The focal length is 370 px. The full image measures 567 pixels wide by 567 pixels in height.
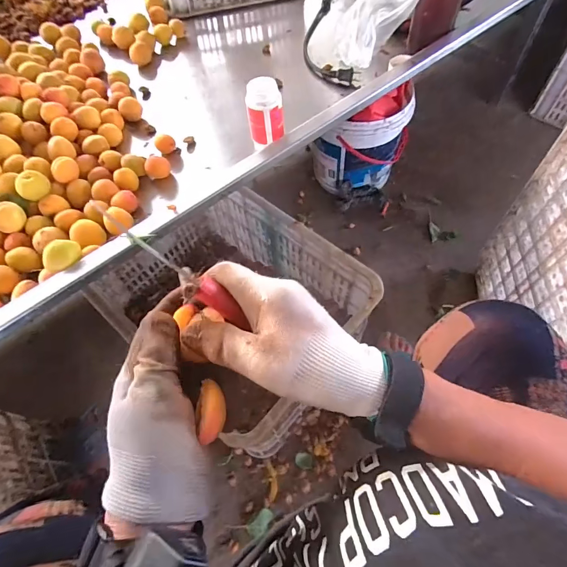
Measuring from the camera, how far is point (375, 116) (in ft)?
2.68

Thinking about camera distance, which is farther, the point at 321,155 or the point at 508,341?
the point at 321,155

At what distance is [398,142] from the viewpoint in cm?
93.2

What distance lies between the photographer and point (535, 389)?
1.091 feet

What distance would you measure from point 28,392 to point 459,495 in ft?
3.29

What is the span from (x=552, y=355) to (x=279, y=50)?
911 mm

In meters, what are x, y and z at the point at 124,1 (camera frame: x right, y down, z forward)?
(-0.379, -0.673, 0.877)

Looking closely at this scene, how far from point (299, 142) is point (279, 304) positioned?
385 millimetres

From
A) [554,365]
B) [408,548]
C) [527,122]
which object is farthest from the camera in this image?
[527,122]

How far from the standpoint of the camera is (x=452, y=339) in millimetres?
382

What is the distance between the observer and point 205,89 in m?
0.95

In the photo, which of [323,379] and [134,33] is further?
[134,33]

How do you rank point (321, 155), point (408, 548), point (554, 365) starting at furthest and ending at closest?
point (321, 155), point (554, 365), point (408, 548)

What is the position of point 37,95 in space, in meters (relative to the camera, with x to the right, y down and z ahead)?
(-0.410, -0.313, 0.613)

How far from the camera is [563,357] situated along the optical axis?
34.0cm

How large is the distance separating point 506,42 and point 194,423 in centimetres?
132.5

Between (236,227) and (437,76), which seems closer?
(236,227)

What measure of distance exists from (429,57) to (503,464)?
63.6cm

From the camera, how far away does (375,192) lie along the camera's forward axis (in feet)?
3.26

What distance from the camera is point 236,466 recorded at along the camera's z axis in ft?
2.43

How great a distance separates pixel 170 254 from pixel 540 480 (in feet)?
2.78

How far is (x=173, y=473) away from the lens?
0.21 meters

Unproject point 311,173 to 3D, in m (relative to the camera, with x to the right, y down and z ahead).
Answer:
(0.082, -0.323, 1.078)
